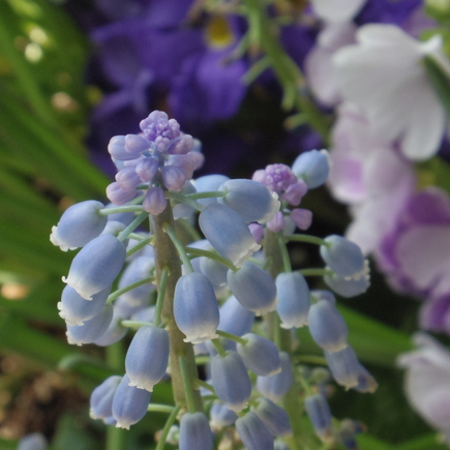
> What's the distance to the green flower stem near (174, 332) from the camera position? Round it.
Close to 9 centimeters.
